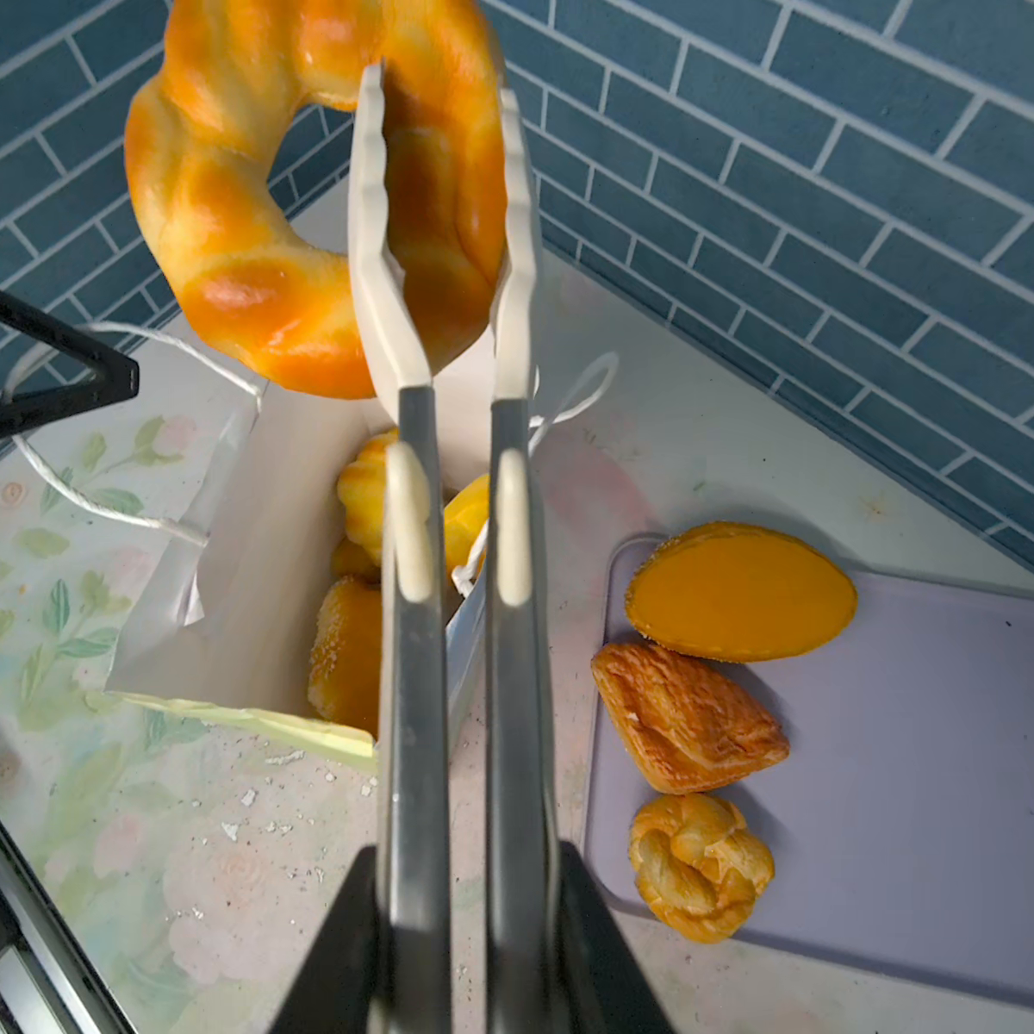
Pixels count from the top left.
If the gripper is at the image centre, which way, left or right, must it move in the image to get away from the flat round bun at (740, 591)?
Answer: left
Moving the small knotted roll at (701, 864) which way, right or left, would make it less off-centre in the picture?
Answer: left
